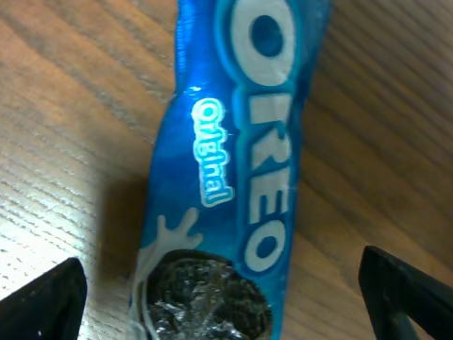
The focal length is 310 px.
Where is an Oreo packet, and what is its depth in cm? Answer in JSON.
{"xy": [211, 270], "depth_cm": 9.5}
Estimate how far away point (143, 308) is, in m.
0.098
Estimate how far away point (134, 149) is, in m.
0.114
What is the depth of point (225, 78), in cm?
8.7
